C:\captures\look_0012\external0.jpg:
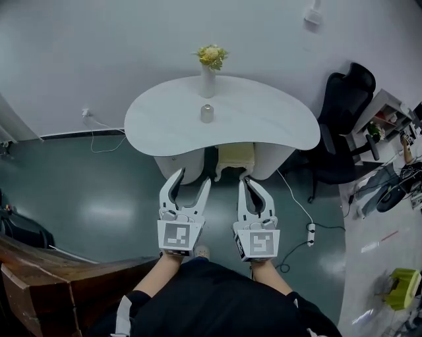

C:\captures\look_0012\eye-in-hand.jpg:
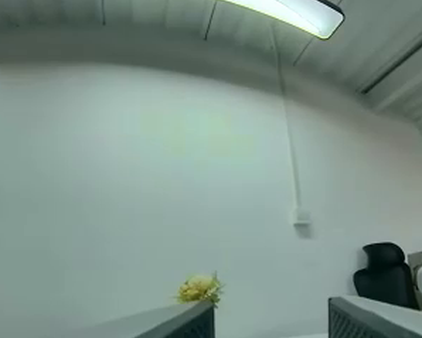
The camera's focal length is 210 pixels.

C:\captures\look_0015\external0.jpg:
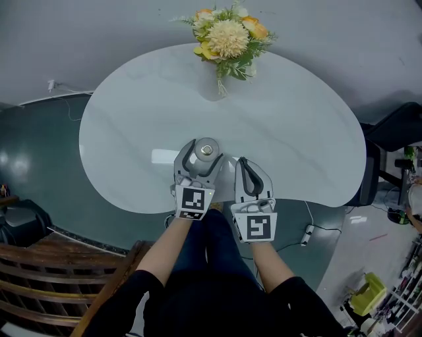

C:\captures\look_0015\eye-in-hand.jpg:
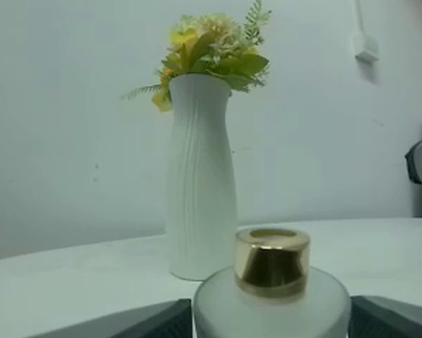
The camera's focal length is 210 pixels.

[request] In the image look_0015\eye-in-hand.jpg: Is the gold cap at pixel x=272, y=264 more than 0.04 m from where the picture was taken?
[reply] Yes
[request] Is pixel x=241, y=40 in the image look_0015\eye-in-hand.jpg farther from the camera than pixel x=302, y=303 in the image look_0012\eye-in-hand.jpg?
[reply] No
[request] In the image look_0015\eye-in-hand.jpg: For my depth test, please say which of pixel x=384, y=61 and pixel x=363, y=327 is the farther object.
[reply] Pixel x=384, y=61
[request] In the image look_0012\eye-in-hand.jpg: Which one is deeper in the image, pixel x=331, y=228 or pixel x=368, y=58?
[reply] Pixel x=368, y=58
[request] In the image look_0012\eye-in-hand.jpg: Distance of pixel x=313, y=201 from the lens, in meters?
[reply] 1.127 m
